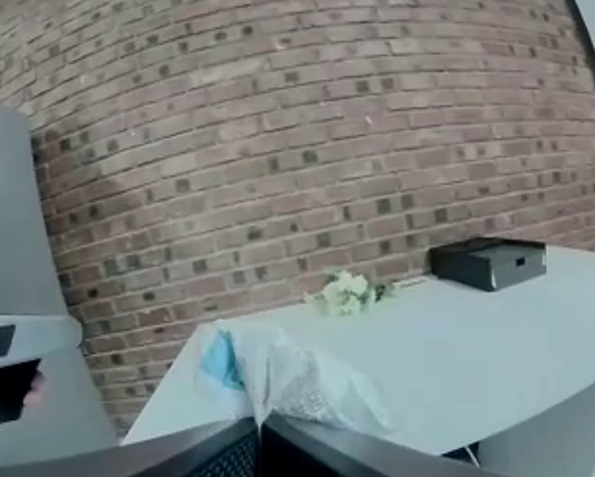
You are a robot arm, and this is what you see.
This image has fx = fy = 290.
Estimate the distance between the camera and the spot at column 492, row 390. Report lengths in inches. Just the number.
12.4
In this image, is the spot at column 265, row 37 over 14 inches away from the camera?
yes
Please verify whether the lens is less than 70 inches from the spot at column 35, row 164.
yes
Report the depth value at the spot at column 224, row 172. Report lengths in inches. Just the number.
31.8
